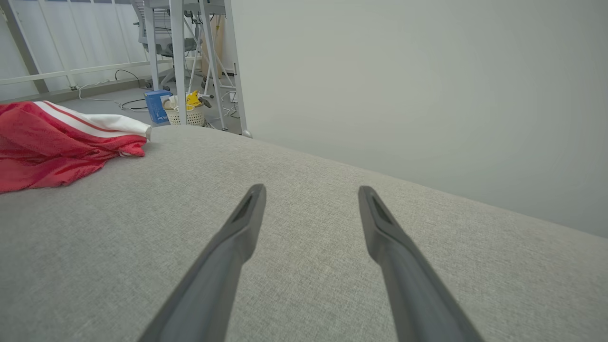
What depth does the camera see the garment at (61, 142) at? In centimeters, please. 28 cm
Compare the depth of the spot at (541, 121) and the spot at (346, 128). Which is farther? The spot at (346, 128)
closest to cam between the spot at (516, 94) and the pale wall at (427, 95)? The spot at (516, 94)
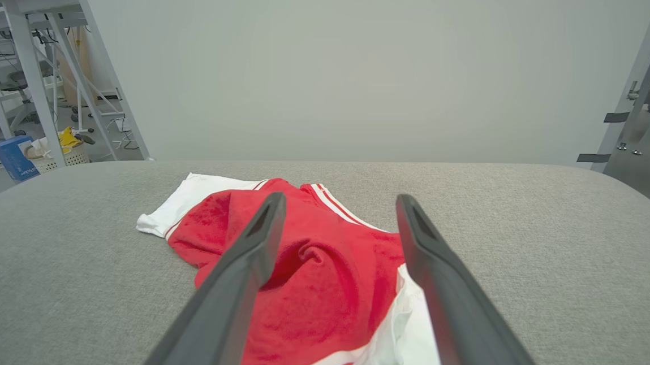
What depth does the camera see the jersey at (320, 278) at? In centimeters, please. 17 cm
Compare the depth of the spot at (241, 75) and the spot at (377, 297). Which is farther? The spot at (241, 75)
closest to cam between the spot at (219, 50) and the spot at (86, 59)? The spot at (219, 50)
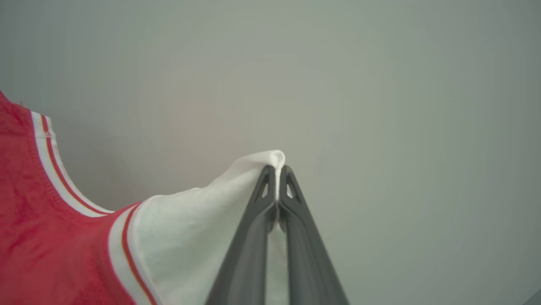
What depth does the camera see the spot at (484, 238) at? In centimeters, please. 29 cm
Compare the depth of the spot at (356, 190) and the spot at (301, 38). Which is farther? The spot at (356, 190)
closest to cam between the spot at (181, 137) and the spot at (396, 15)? The spot at (396, 15)
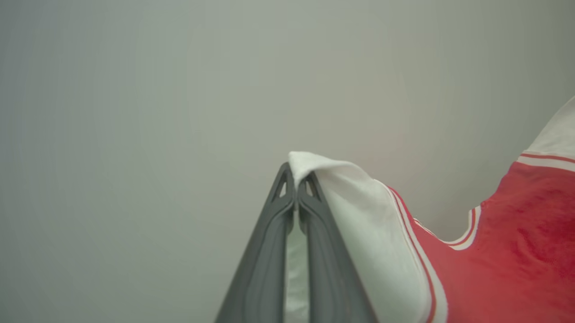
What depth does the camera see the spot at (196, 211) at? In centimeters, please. 28 cm
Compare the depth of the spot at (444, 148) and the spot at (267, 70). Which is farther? The spot at (444, 148)
